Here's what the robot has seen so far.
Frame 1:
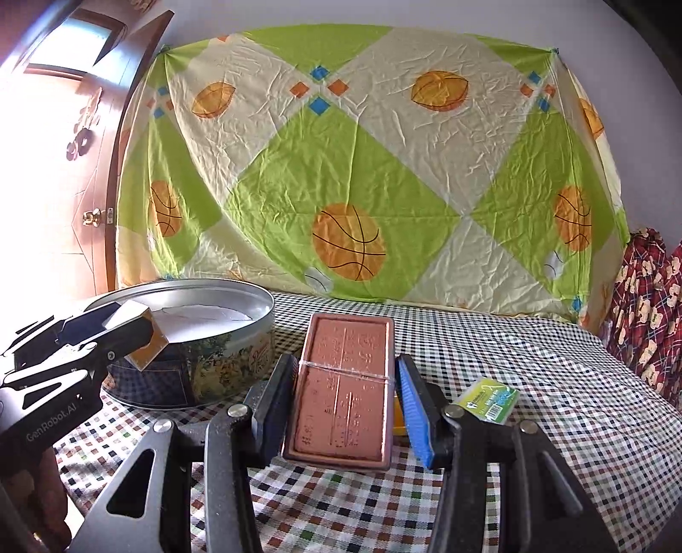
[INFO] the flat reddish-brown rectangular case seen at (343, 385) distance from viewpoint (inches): 4.0
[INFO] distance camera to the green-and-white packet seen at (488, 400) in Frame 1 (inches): 7.7
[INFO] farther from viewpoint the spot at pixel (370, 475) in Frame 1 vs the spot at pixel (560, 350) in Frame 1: spot at pixel (560, 350) in Frame 1
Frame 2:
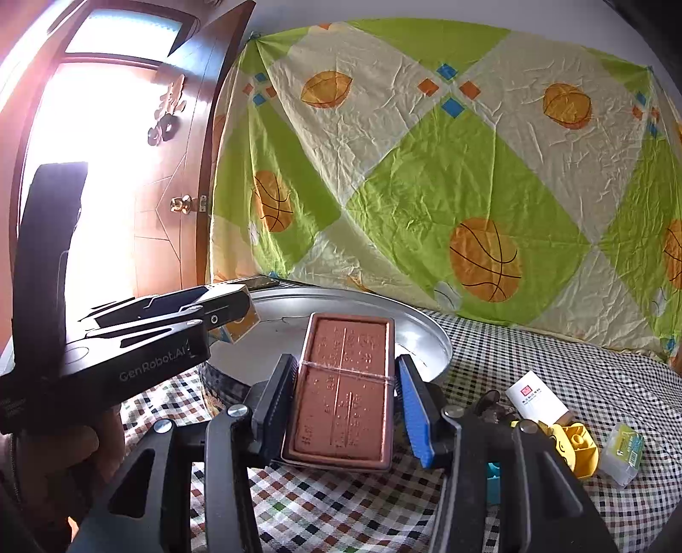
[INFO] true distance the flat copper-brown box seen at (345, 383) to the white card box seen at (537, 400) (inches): 8.6
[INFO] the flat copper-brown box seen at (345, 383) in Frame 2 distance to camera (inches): 4.0
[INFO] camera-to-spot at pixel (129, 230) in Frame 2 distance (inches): 39.0
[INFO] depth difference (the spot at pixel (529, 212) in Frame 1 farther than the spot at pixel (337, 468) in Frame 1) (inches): 14.6
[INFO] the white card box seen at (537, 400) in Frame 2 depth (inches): 7.5
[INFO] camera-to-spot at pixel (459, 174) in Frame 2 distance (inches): 16.7
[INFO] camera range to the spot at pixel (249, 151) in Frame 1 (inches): 19.8
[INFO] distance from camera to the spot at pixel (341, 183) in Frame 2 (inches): 21.2
